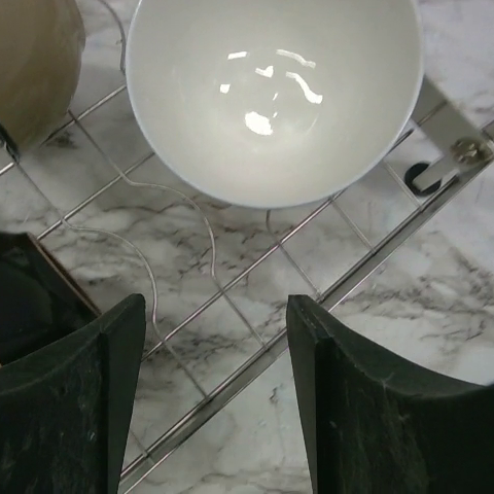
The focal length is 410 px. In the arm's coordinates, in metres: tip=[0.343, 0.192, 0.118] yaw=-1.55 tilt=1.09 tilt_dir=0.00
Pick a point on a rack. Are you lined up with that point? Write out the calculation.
Rack: at (467, 149)
Spot straight below the gripper: (214, 313)
Error right in the image: about 0.126 m
Error up in the image: about 0.075 m
Image right, in the arm's axes = (cos(yaw), sin(yaw)) = (cos(-1.55), sin(-1.55)) = (0.021, -1.000)
Image up, in the arm's axes = (-sin(yaw), cos(yaw)) = (1.000, 0.021)
Move = error right * image right + error up * image up = 0.126 * (0.021, -1.000) + 0.075 * (1.000, 0.021) = (0.078, -0.124) m
Goal = tip + move = (0.343, 0.192) + (0.078, -0.124) = (0.421, 0.068) m
Distance to move = sqrt(0.078^2 + (-0.124)^2) = 0.146 m
Lined up (within 0.02 m)? 0.146 >= 0.02, so no
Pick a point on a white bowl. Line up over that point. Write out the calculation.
White bowl: at (271, 102)
Spot straight below the gripper: (214, 313)
Error right in the image: about 0.025 m
Error up in the image: about 0.091 m
Image right, in the arm's axes = (cos(yaw), sin(yaw)) = (cos(-1.55), sin(-1.55)) = (0.021, -1.000)
Image up, in the arm's axes = (-sin(yaw), cos(yaw)) = (1.000, 0.021)
Move = error right * image right + error up * image up = 0.025 * (0.021, -1.000) + 0.091 * (1.000, 0.021) = (0.092, -0.023) m
Goal = tip + move = (0.343, 0.192) + (0.092, -0.023) = (0.435, 0.169) m
Distance to move = sqrt(0.092^2 + (-0.023)^2) = 0.095 m
Already lined up (within 0.02 m)? 0.095 >= 0.02, so no
